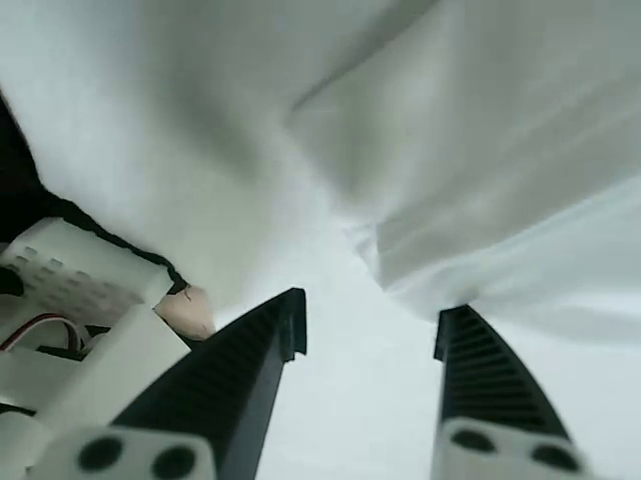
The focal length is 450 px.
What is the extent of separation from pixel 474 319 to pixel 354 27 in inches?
3.15

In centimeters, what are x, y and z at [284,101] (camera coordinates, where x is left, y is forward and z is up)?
(1.3, 12.5, 3.9)

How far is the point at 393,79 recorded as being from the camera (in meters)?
0.114

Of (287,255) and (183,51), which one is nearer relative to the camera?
(183,51)

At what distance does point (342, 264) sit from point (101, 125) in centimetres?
9.0

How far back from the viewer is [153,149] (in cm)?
14.6

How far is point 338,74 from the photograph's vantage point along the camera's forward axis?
11.7 centimetres

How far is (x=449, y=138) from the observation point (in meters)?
0.119

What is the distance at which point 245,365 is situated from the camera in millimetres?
100

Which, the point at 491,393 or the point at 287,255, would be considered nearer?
the point at 491,393

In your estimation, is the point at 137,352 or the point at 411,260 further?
the point at 137,352

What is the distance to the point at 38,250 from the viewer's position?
166mm

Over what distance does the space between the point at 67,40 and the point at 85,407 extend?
117 millimetres

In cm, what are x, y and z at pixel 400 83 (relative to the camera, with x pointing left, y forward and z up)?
(-1.8, 11.5, 4.0)

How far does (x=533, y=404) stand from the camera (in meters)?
0.086

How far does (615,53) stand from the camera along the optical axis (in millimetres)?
99

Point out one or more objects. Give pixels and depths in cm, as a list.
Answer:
- white shirt (481,150): 11.9 cm

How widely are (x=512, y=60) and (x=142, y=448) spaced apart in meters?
0.109
